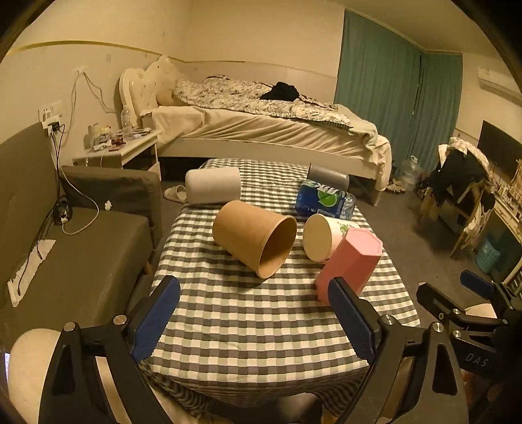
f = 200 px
Judging by the image, how wide do you think the brown paper cup at (258, 236) is? (Unit: mm) A rough figure will do.
=> 73 mm
What's the depth to the pink cup at (356, 256)? (Unit: mm) A rough figure will do.
=> 190 mm
How long is the brown paper cup at (258, 236) at its longest point? (Unit: mm) A rough figure will do.
=> 117 mm
Need to know the nearer one: the white cup at (323, 233) or the brown paper cup at (258, 236).
=> The brown paper cup
